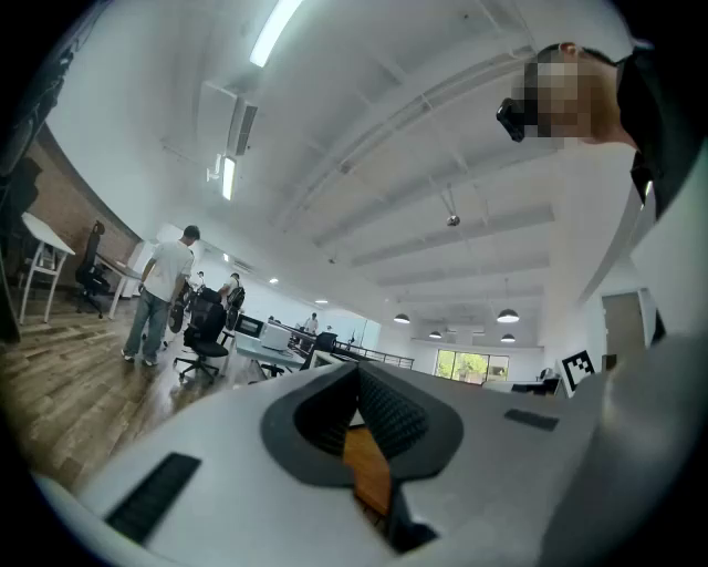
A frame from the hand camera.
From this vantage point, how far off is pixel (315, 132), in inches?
approximately 72.7 in
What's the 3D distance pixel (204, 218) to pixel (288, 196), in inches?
approximately 87.9 in
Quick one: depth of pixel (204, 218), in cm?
approximately 306.2 cm
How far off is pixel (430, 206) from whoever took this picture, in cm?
approximately 277.8 cm
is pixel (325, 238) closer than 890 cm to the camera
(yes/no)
yes
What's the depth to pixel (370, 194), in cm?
approximately 287.3 cm
